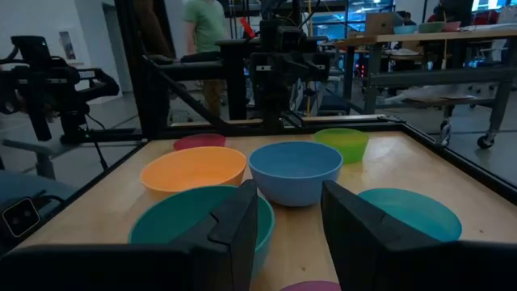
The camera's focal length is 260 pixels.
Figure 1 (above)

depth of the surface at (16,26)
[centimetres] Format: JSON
{"estimate_cm": 358.2}
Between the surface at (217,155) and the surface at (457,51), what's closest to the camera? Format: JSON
{"estimate": "surface at (217,155)"}
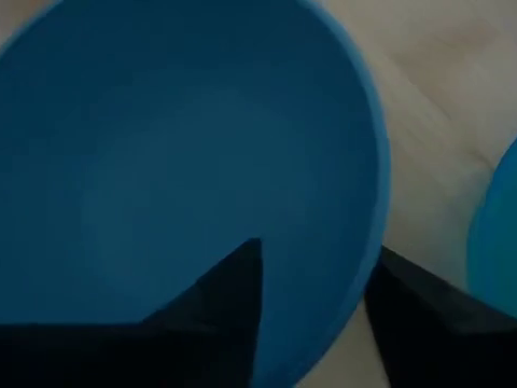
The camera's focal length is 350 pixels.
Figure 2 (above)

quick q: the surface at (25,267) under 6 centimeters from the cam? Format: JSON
{"estimate": false}
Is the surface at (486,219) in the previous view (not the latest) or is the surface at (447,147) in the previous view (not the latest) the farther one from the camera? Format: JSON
{"estimate": "surface at (447,147) in the previous view (not the latest)"}
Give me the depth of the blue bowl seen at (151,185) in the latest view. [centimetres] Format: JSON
{"estimate_cm": 16.6}
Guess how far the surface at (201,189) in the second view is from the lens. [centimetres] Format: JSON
{"estimate_cm": 16.3}
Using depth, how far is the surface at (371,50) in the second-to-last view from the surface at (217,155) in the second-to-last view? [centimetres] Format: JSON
{"estimate_cm": 211.3}
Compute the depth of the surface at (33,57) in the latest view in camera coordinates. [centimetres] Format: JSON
{"estimate_cm": 13.9}
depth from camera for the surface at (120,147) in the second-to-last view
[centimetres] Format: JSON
{"estimate_cm": 78.0}
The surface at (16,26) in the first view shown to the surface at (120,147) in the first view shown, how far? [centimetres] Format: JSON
{"estimate_cm": 438.2}
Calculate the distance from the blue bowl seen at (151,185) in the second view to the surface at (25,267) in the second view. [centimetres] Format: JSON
{"estimate_cm": 5.9}
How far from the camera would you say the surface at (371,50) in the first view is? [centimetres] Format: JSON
{"estimate_cm": 215.7}
